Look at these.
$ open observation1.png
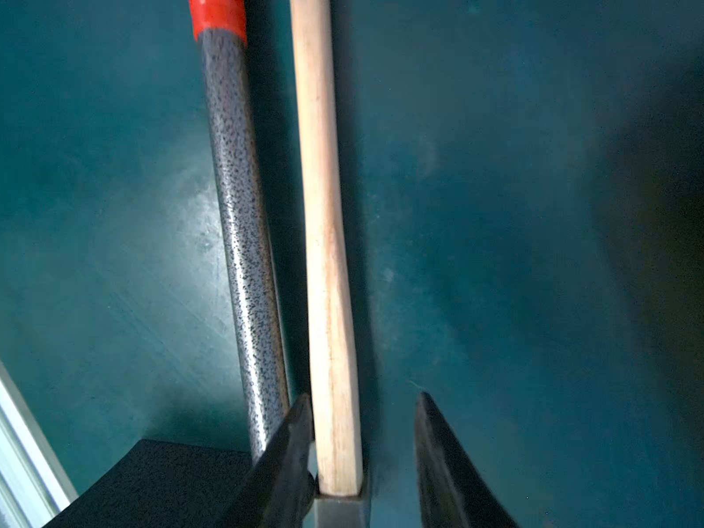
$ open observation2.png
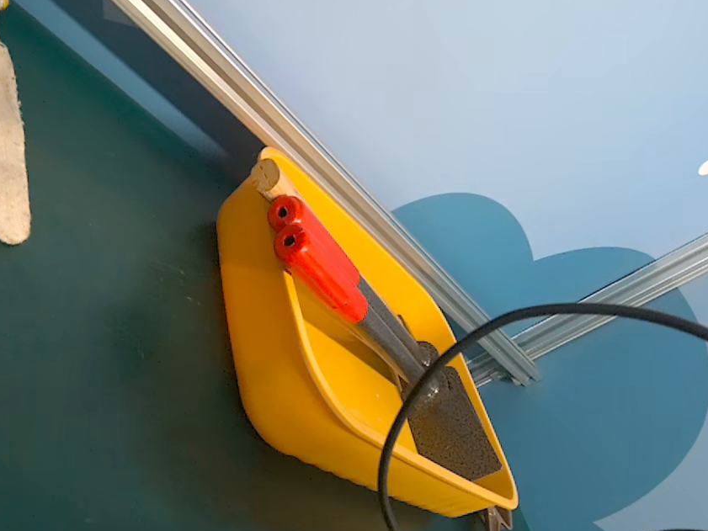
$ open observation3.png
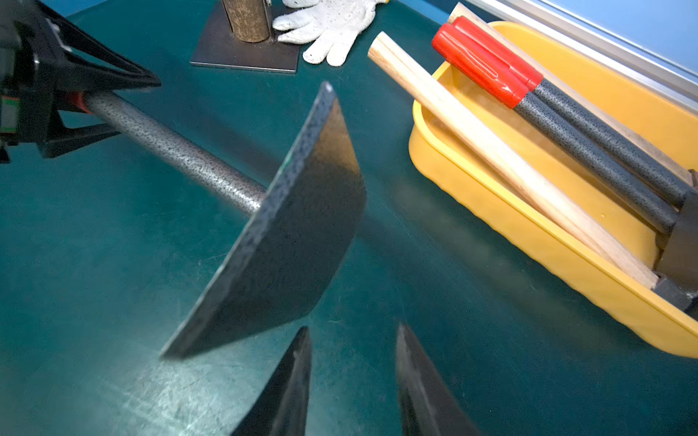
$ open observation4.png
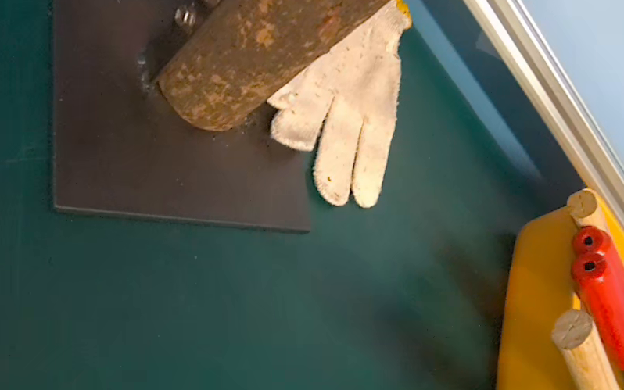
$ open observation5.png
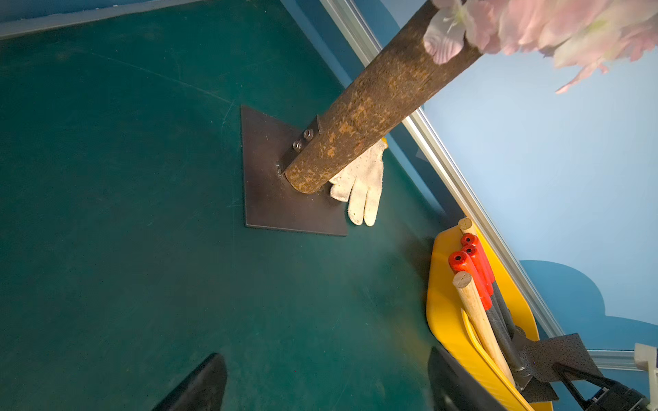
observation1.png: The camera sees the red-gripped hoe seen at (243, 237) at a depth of six inches.
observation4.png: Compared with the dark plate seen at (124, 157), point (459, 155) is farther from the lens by nine inches.
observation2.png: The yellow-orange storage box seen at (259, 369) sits thirteen inches from the camera.
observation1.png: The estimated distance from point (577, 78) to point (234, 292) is eight inches.
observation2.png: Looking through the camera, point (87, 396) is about ten inches away.
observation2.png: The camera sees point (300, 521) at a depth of fourteen inches.
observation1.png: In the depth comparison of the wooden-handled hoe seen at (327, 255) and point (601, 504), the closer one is the wooden-handled hoe seen at (327, 255).
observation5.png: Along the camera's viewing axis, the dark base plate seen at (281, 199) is ten inches out.
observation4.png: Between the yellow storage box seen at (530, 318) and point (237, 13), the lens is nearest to point (237, 13).
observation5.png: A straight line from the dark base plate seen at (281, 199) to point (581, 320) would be thirty-one inches long.
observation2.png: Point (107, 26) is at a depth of sixteen inches.
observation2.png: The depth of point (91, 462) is nine inches.
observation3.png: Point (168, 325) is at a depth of eight inches.
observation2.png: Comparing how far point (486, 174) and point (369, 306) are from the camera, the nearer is point (369, 306).
